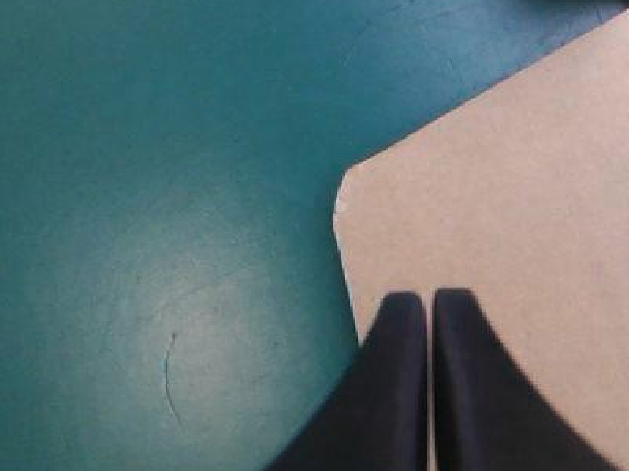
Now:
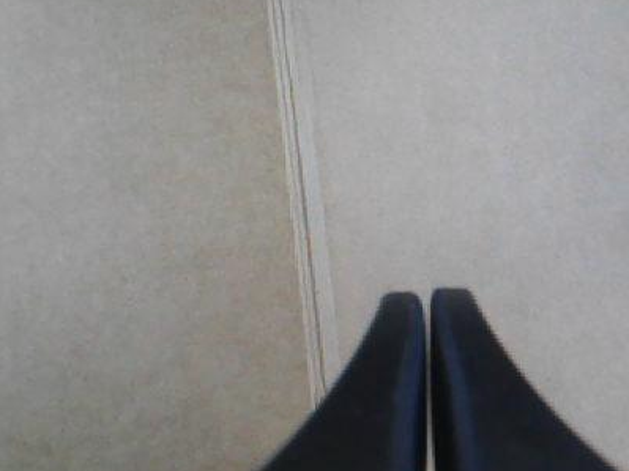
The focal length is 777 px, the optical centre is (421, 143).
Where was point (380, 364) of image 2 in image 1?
on the gripper
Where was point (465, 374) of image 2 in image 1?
on the gripper
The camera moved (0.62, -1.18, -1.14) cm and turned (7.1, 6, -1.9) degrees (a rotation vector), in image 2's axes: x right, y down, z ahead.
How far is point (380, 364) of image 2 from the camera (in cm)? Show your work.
Match in image 1: it moves with the camera, so can't triangulate
Estimated depth ≈ 9.3 cm
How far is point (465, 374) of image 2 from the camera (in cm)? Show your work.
Match in image 1: it moves with the camera, so can't triangulate
Estimated depth ≈ 9.0 cm
